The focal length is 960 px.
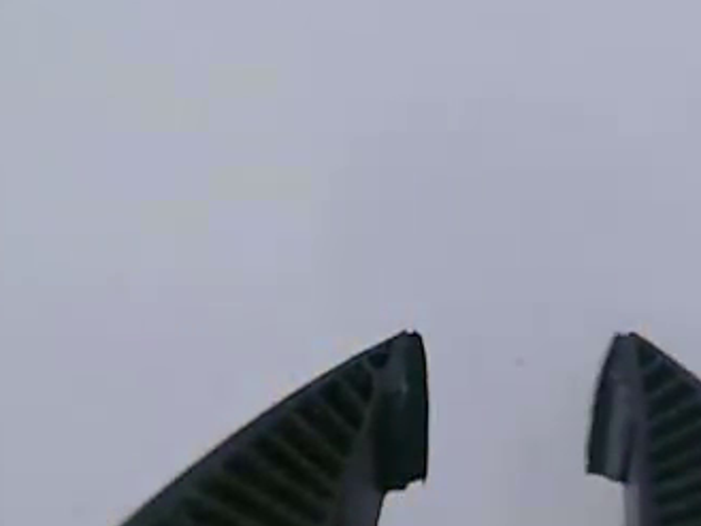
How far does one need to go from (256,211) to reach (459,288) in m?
0.10

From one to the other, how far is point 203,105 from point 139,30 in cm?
3.8

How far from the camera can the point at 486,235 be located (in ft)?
1.40

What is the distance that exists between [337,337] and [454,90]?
0.13m

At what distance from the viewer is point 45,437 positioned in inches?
19.01

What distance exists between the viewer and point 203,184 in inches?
16.62

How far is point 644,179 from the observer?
0.41 meters

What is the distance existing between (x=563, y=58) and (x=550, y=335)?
0.13 m

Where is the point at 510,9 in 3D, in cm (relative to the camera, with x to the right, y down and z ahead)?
(6.4, -10.3, 38.1)

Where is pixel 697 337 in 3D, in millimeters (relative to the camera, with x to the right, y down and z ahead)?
(163, 36, 447)

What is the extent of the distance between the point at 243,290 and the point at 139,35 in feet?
0.40

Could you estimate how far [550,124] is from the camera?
1.318 ft

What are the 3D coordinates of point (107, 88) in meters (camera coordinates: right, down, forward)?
(-0.098, -0.071, 0.404)

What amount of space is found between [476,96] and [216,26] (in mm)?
109

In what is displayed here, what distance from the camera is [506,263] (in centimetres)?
43.3

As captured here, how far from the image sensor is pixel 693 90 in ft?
1.29

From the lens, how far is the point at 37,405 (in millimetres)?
476

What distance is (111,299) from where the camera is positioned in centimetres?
44.9
